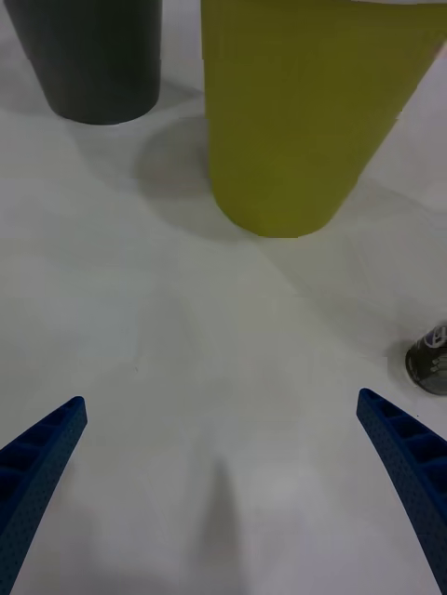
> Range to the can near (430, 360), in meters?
0.293m
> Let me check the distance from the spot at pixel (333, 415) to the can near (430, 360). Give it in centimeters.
9.0cm
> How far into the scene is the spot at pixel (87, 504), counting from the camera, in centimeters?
25.2cm
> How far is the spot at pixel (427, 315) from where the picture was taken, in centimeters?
36.1cm
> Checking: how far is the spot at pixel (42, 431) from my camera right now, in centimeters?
11.8cm
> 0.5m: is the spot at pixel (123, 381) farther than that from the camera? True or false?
false
